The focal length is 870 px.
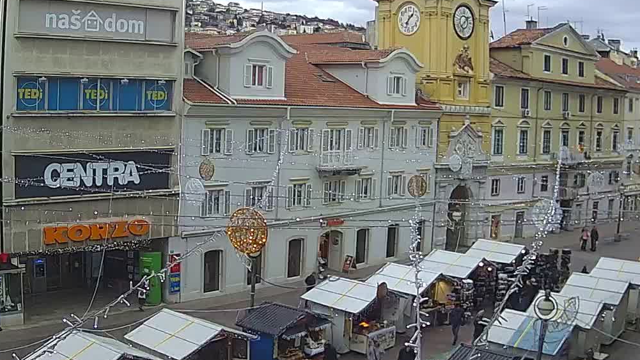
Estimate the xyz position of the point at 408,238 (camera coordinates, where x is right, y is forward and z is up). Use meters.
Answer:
(4.57, 46.13, -3.04)

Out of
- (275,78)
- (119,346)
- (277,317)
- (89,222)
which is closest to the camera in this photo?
(119,346)

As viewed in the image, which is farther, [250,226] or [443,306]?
[443,306]

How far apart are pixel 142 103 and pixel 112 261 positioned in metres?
7.09

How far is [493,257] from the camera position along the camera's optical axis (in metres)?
35.0

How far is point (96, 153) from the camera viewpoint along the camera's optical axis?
31527mm

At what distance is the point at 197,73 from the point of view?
123 ft

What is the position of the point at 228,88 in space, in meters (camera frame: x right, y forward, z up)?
(-3.86, 36.33, 3.85)

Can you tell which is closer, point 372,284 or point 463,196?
point 372,284

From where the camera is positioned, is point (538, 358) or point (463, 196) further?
point (463, 196)

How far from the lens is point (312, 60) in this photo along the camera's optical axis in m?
46.3

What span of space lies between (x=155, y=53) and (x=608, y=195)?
4041cm

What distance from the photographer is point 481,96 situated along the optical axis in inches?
1946

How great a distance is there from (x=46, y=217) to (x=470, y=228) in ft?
88.6

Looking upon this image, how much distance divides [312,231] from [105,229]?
11.5 meters

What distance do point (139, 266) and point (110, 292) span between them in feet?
5.58

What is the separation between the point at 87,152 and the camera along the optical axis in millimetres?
31174

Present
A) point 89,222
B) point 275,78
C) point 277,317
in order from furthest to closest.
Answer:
point 275,78 → point 89,222 → point 277,317

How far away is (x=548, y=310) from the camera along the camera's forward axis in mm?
20179

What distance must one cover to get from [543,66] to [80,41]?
3315cm

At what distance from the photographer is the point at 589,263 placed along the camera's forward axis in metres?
46.1

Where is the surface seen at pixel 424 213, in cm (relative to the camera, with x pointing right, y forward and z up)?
(557, 4731, -178)

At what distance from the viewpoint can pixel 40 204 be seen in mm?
30291
